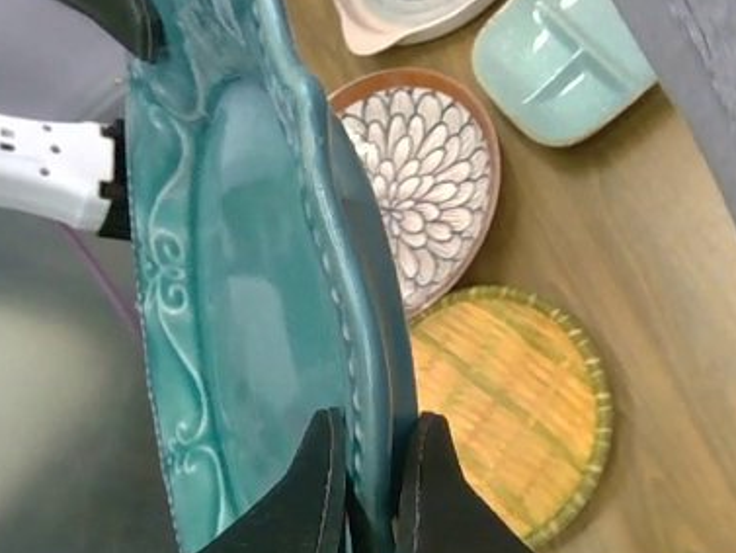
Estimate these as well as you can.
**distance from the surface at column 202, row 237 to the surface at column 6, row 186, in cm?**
about 33.9 cm

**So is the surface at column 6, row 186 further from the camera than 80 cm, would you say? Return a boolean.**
false

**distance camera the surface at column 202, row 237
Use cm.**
about 24.1 cm

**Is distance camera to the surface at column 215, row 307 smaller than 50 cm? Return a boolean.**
true

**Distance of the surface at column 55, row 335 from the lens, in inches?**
about 30.9 in

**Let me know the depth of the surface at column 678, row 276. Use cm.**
about 46.8 cm

